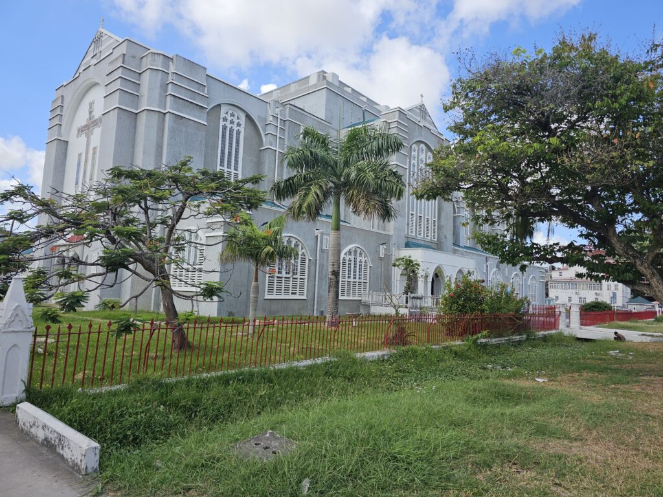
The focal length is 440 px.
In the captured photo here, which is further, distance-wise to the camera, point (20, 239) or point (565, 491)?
point (20, 239)

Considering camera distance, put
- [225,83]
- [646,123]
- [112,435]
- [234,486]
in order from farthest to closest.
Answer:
[225,83], [646,123], [112,435], [234,486]

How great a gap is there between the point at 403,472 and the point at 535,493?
1.06 metres

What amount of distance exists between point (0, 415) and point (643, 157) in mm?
10427

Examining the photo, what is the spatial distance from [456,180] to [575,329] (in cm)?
1271

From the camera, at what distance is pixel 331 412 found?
18.4 feet

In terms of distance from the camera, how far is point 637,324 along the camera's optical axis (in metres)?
25.1

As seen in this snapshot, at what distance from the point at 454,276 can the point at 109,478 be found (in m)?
25.4

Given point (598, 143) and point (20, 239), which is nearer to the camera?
point (20, 239)

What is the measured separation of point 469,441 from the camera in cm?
453

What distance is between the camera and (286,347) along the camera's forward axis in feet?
27.5

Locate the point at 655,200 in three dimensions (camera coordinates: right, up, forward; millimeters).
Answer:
(6284, 935, 8578)

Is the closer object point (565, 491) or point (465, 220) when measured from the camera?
point (565, 491)

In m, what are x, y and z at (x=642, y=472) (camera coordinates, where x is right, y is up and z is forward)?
(2.88, -2.07, 4.10)

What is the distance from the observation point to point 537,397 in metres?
6.96

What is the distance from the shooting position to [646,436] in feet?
17.0

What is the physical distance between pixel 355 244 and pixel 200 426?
57.3 ft

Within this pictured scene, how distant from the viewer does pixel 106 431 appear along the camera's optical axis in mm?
4738

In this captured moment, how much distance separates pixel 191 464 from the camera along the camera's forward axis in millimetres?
3990

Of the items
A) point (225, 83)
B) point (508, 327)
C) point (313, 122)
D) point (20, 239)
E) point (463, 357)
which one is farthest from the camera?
point (313, 122)

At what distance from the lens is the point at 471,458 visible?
4.19 meters

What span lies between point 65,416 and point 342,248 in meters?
17.2

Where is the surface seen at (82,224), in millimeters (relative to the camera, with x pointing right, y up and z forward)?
(-3713, 352, 6598)
